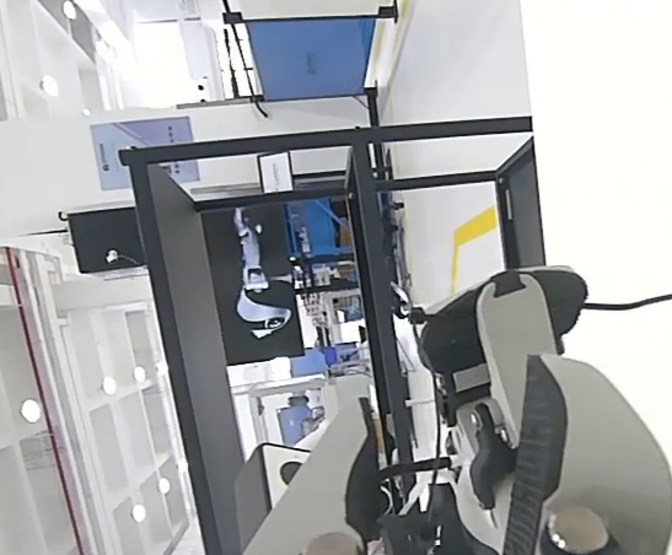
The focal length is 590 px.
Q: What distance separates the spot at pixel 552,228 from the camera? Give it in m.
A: around 0.58 m
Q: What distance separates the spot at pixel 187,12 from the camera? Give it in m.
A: around 5.54 m
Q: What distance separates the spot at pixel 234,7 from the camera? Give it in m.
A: around 4.60 m
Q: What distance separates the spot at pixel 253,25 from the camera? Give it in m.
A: around 4.72 m
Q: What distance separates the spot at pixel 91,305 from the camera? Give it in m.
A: around 4.97 m
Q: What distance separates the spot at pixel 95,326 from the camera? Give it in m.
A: around 5.26 m
